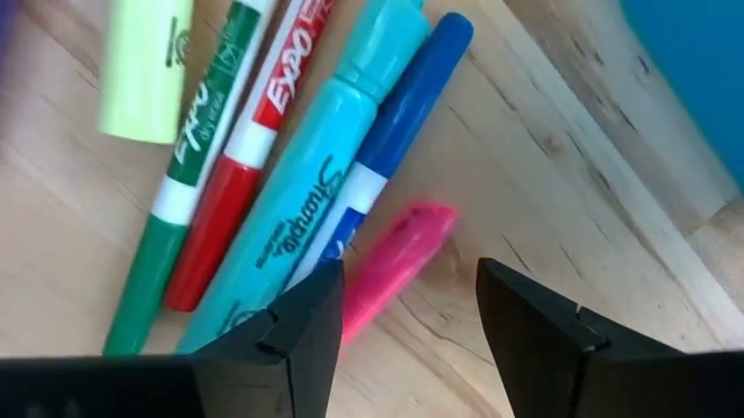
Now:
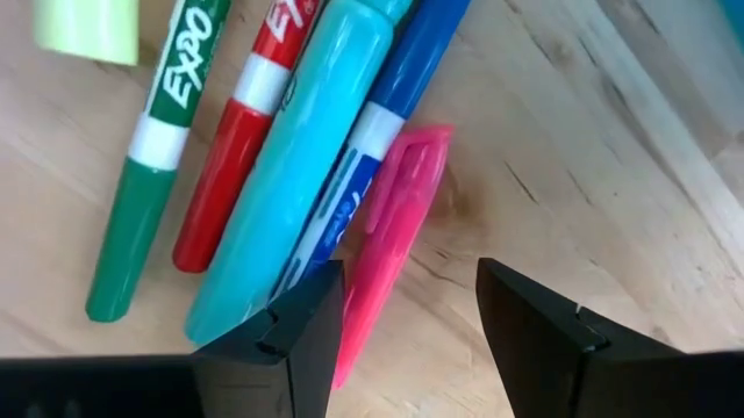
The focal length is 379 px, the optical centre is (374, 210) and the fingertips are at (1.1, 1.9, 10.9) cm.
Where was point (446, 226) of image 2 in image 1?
[448, 291]
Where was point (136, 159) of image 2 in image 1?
[157, 216]
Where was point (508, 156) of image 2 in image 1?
[505, 231]
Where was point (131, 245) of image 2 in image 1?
[151, 291]
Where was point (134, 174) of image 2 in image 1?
[153, 229]
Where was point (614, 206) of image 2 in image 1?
[602, 278]
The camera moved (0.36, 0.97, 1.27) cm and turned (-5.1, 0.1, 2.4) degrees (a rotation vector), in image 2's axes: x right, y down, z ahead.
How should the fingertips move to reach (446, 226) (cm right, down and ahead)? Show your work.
Same point in image 1: (448, 291)
Lens distortion: small
With the camera's turn undone = (448, 291) rotated by (5.1, -0.1, -2.4) degrees = (449, 253)
Shift in y = 253 − 226 = 27 px
Pixels from centre = 253 − 210 = 43 px
Depth = (focal length × move down − pixels from centre × move ahead) ÷ shift = (379 × 0.97 − 43 × 1.27) ÷ 27 = (367.63 − 54.61) ÷ 27 = 313.02 ÷ 27 = 11.6 cm
Right of the camera = (x − centre x) × depth ÷ focal length = (446 − 374) × 11.6 ÷ 379 = 2.2 cm
Down from the camera = (y − centre y) × depth ÷ focal length = (226 − 210) × 11.6 ÷ 379 = 0.5 cm
From the fingertips = (right, down, depth) − fingertips = (2.2, 0.5, 11.6) − (1.1, 1.9, 10.9) = (1.1, -1.4, 0.7) cm
Between the fingers? maybe
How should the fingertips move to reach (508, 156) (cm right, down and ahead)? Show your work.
Same point in image 1: (505, 231)
Lens distortion: small
With the camera's turn undone = (505, 231) rotated by (5.1, -0.1, -2.4) degrees = (504, 192)
Shift in y = 192 − 156 = 36 px
Pixels from centre = 192 − 210 = -18 px
Depth = (focal length × move down − pixels from centre × move ahead) ÷ shift = (379 × 0.97 − (-18) × 1.27) ÷ 36 = (367.63 − (-22.86)) ÷ 36 = 390.49 ÷ 36 = 10.8 cm
Right of the camera = (x − centre x) × depth ÷ focal length = (508 − 374) × 10.8 ÷ 379 = 3.8 cm
Down from the camera = (y − centre y) × depth ÷ focal length = (156 − 210) × 10.8 ÷ 379 = -1.5 cm
From the fingertips = (right, down, depth) − fingertips = (3.8, -1.5, 10.8) − (1.1, 1.9, 10.9) = (2.7, -3.4, -0.1) cm
Between the fingers? no
